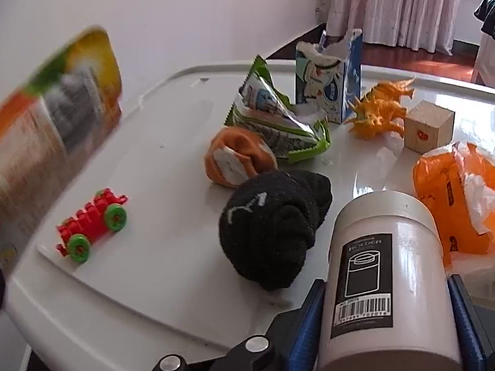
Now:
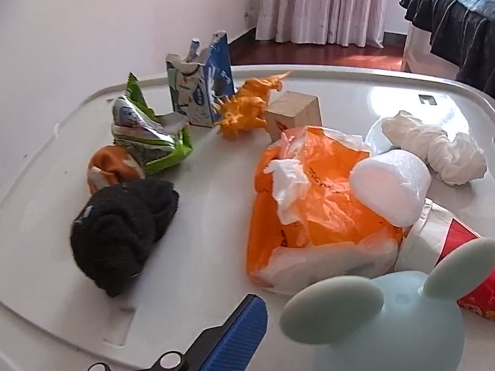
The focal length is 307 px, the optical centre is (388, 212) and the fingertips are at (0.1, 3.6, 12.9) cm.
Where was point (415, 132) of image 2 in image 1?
out of view
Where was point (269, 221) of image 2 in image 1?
[441, 226]
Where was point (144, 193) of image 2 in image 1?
[308, 185]
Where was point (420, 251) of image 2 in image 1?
out of view
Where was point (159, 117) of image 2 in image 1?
[292, 106]
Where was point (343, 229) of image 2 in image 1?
out of view
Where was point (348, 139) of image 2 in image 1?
[493, 158]
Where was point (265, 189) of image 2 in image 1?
[431, 196]
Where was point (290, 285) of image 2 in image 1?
[476, 287]
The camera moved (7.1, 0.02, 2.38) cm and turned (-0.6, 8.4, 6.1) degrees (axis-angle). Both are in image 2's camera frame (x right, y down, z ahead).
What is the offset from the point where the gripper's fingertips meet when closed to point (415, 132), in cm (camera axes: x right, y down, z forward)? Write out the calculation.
Same point in image 1: out of view, so can't triangulate
Depth ≈ 23.3 cm
Right of the camera = (x − centre x) × depth / focal length = (415 − 388) × 23.3 / 307 = 2.0 cm
Down from the camera = (y − centre y) × depth / focal length = (132 − 212) × 23.3 / 307 = -6.1 cm
From the fingertips = (right, down, depth) − fingertips = (2.0, -6.1, 23.3) − (0.1, 3.6, 12.9) = (1.9, -9.7, 10.4) cm
Between the fingers? no
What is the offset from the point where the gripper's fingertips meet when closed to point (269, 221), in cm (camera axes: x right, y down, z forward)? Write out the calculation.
Same point in image 1: (441, 226)
Lens distortion: small
Corrected for the turn = (441, 226) rotated by (0.6, -8.4, -6.1) degrees = (397, 219)
Parallax in x = 397 − 269 = 128 px
Pixels from centre = 397 − 388 = 9 px
Depth = (focal length × move right − pixels from centre × move ahead) / parallax = (307 × 7.1 − 9 × 2.38) / 128 = (2179.7 − 21.42) / 128 = 2158.28 / 128 = 16.9 cm
Right of the camera ≈ -6.9 cm
Down from the camera ≈ 0.5 cm
From the fingertips = (right, down, depth) − fingertips = (-6.9, 0.5, 16.9) − (0.1, 3.6, 12.9) = (-7.0, -3.1, 4.0) cm
Between the fingers? no
